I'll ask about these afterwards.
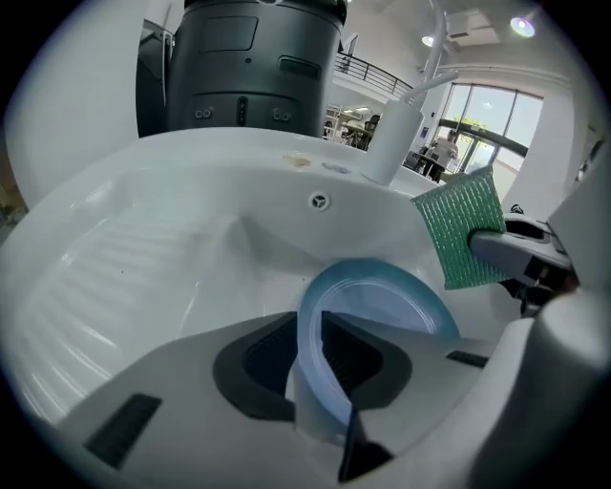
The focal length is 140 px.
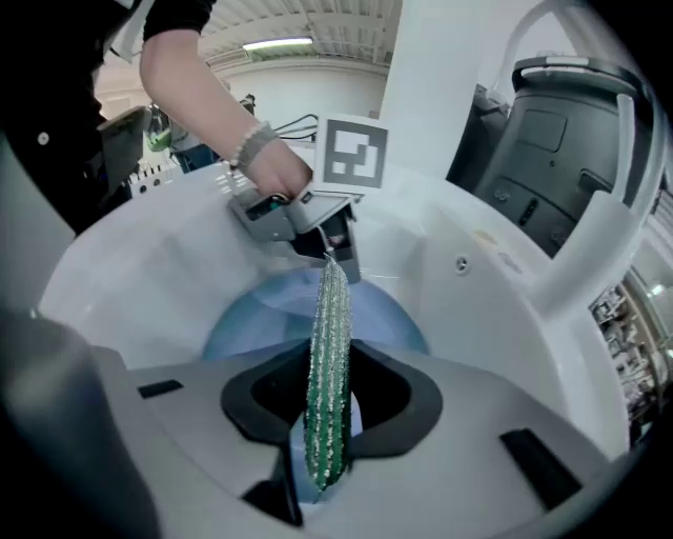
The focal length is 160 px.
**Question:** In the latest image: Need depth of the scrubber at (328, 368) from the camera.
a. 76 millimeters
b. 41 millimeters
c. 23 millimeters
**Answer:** a

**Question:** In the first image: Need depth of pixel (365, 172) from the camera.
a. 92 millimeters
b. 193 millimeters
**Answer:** b

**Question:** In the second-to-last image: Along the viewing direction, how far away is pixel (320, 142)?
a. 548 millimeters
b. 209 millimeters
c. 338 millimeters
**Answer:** b

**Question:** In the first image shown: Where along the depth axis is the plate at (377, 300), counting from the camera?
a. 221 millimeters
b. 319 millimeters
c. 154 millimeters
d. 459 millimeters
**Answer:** a

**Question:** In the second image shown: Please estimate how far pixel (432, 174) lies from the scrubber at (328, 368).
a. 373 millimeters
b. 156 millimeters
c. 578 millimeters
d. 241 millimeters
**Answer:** c

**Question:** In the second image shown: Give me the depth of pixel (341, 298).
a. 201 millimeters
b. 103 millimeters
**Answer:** b

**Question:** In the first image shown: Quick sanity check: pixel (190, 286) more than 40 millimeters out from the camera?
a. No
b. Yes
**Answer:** b

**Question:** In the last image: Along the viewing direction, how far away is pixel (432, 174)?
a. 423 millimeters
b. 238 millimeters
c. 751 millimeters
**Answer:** a

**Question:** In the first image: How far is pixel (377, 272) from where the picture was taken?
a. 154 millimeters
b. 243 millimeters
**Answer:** b

